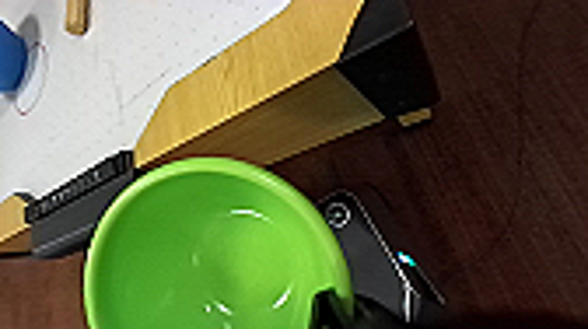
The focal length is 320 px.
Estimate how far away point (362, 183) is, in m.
0.989
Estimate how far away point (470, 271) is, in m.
0.820
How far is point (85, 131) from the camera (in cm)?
41.1
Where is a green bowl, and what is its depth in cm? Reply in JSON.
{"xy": [211, 253], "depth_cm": 17.8}
